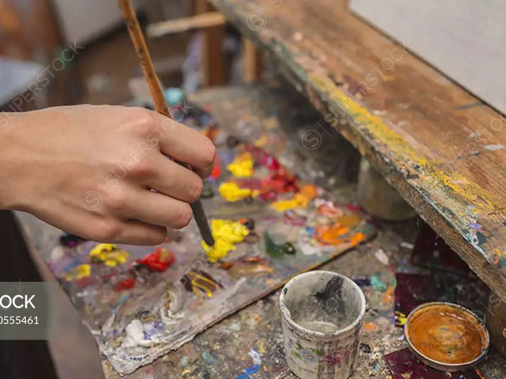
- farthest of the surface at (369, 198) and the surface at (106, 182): The surface at (369, 198)
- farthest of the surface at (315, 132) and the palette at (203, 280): The surface at (315, 132)
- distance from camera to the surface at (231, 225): 816 mm
